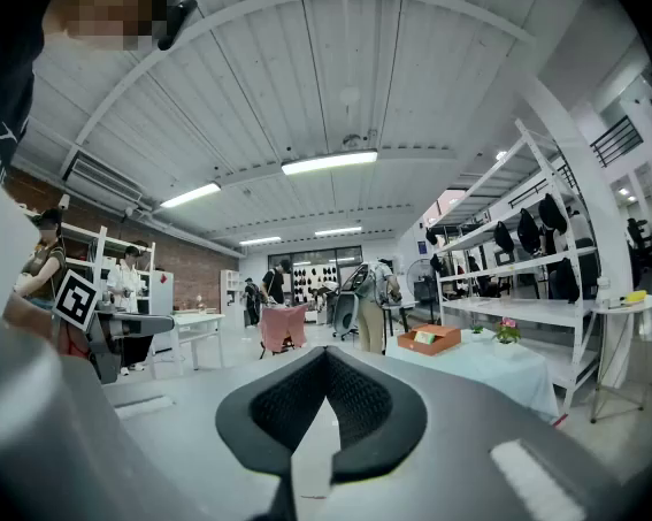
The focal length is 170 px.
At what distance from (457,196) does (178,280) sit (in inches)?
404.25

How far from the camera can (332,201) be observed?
11.903 feet

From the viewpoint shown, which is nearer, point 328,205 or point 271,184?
point 271,184

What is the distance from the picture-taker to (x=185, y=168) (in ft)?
6.652

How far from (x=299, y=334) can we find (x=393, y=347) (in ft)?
5.464

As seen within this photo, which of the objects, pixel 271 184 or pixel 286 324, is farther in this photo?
pixel 271 184

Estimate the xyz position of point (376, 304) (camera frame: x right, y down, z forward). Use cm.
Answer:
(52.9, 45.8, 174.1)

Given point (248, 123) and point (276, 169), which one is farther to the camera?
point (276, 169)

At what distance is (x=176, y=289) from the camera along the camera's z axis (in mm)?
3435

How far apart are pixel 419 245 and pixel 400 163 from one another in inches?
143.06

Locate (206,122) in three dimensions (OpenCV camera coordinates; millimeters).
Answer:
(-1379, -1592, 1430)

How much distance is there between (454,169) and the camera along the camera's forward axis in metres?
2.221

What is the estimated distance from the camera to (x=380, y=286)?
5.853ft

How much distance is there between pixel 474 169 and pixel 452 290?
477.0 cm

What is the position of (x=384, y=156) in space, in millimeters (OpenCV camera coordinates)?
(824, -1453, 2143)

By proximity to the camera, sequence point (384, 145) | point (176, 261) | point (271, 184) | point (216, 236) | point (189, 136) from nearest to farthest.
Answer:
point (189, 136), point (384, 145), point (271, 184), point (176, 261), point (216, 236)

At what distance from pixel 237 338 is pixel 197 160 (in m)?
3.837

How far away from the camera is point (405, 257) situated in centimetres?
537.5

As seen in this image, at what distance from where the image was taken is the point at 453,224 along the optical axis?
242.7 cm

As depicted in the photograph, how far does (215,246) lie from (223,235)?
50.4 centimetres

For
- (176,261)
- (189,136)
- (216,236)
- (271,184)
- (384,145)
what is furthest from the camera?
(216,236)

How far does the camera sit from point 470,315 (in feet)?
7.361

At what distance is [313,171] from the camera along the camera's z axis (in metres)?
2.615
